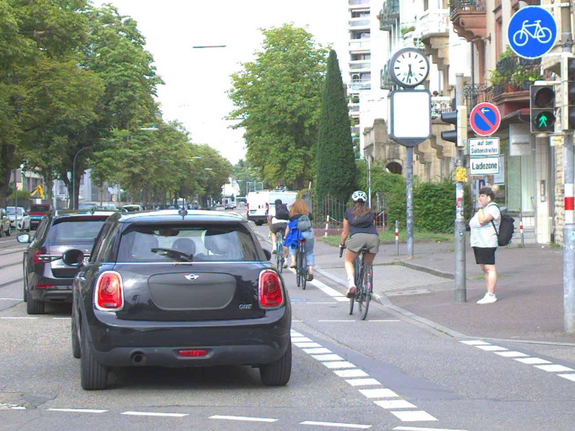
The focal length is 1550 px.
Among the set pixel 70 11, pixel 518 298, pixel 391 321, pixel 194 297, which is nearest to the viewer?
pixel 194 297

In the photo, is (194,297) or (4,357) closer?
(194,297)

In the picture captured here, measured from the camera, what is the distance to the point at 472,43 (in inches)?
2416

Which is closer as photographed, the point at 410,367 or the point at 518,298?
the point at 410,367

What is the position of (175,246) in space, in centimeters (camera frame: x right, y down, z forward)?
(-85, 23, 1175)

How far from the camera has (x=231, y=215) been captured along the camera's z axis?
12.4 meters

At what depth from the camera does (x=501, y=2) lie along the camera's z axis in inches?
2096

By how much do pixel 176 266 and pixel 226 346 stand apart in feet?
2.45

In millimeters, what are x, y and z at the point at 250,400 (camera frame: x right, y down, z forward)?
(-284, 1410, 11871)

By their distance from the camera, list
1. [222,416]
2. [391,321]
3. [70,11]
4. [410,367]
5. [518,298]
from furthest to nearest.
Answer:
[70,11] > [518,298] > [391,321] > [410,367] > [222,416]

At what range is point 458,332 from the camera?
60.0ft

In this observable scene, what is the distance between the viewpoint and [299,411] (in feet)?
37.5

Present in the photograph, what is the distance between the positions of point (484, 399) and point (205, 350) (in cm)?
220

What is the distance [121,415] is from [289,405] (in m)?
1.37

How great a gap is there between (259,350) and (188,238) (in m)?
2.92

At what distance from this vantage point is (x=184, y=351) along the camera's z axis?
457 inches

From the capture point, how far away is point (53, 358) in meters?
15.0

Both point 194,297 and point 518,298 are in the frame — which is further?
point 518,298

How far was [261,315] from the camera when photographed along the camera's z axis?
11.9 metres

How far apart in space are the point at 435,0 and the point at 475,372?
63.9 metres

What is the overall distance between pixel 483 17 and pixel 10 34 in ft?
60.5

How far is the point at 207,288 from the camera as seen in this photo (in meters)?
11.7

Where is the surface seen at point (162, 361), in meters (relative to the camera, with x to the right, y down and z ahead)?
(-0.94, 1.09, 11.64)
